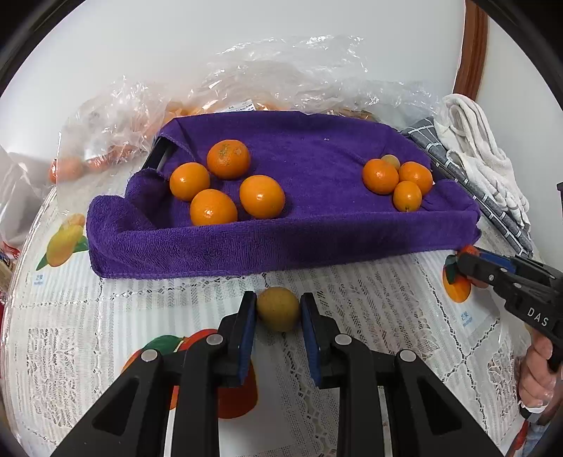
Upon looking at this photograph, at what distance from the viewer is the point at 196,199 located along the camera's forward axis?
0.136 meters

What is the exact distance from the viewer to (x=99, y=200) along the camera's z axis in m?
0.106

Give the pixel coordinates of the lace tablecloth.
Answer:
(369, 302)

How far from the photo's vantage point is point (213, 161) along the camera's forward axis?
0.573 feet

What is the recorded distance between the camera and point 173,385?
0.064 meters

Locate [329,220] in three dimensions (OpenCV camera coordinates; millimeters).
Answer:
(29, -14, 122)

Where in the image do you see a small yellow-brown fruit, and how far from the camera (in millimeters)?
(278,308), 107 millimeters

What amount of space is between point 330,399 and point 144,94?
1.206ft

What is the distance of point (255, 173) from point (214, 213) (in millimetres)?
85

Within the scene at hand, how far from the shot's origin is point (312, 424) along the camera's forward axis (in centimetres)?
8.3

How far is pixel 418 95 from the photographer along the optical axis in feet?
0.785

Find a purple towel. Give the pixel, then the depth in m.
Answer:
[317,225], 0.122 m

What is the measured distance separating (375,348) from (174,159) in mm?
236

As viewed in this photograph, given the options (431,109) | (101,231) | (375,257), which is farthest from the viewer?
(431,109)

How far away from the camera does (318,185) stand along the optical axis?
19.8cm

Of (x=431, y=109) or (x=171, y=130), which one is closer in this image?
(x=171, y=130)

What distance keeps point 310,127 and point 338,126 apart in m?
0.042

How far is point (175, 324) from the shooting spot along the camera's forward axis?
0.112 meters

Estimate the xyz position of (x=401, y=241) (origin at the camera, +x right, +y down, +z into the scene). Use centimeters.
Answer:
(9.5, -0.2, 14.7)
